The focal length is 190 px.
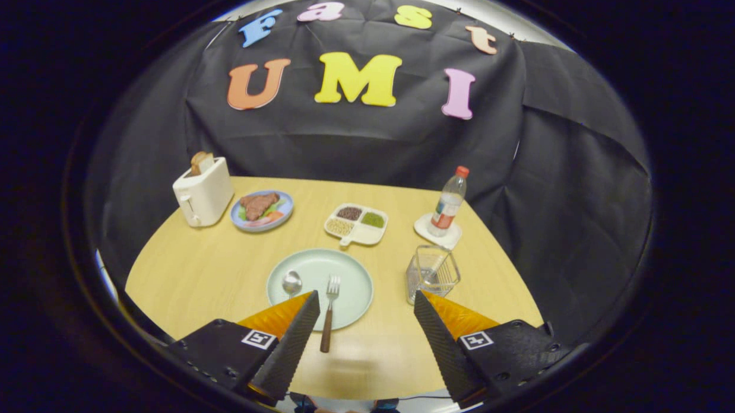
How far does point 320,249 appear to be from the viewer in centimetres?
40.0

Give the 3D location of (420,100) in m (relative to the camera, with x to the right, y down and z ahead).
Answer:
(0.221, -0.529, 0.683)

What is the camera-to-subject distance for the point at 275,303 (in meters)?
0.274

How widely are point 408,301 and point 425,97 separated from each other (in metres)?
0.855

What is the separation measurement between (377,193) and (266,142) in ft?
1.854

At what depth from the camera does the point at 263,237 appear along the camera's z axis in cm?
44.7

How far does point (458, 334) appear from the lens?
0.231ft

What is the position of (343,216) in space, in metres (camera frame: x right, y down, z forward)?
(-0.070, 0.032, 0.553)

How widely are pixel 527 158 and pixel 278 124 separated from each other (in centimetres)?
118.9

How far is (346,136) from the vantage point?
760 millimetres

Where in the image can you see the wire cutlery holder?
(433, 272)

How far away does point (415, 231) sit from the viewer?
1.784ft

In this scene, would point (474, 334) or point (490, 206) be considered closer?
point (474, 334)

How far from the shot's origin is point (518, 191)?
0.746 metres

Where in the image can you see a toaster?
(203, 191)

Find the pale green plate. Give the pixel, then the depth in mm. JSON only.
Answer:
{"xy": [354, 278], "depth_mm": 365}

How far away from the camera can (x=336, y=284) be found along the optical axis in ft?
1.139

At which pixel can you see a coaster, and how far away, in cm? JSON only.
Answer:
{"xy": [438, 232], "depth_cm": 51.1}

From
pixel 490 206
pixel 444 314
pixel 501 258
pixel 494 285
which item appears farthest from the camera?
pixel 490 206

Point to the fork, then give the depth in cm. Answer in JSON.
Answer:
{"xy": [328, 311], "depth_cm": 28.0}

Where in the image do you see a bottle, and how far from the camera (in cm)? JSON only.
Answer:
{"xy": [449, 202], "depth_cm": 45.4}

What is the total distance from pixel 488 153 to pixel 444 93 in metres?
0.404

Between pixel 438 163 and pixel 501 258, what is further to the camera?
pixel 438 163
